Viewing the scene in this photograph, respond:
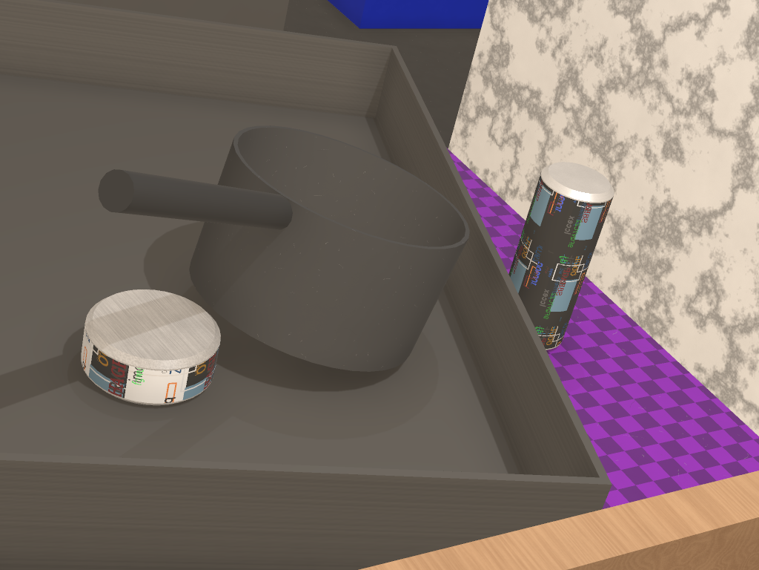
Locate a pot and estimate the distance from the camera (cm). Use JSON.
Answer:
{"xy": [306, 254], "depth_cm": 81.8}

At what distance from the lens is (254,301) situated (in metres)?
0.839

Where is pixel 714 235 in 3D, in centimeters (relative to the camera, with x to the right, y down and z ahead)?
(30.9, -4.6, 122.5)

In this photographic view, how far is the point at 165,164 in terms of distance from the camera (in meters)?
1.087

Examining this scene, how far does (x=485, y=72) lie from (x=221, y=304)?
0.727 meters

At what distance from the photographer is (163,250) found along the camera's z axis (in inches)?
38.39

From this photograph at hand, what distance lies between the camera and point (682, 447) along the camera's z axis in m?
0.913

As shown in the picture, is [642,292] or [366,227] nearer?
[366,227]

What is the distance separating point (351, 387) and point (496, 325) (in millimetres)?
110

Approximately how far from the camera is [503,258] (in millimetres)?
1084

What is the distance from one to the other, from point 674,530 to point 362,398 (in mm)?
443

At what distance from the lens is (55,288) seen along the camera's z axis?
0.905 meters

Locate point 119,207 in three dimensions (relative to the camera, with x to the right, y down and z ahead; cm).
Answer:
(-13.0, -3.9, 66.3)

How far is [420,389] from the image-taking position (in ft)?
2.948

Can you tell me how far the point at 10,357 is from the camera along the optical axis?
0.831m

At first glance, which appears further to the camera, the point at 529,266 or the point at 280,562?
the point at 529,266

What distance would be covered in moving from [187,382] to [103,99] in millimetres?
427
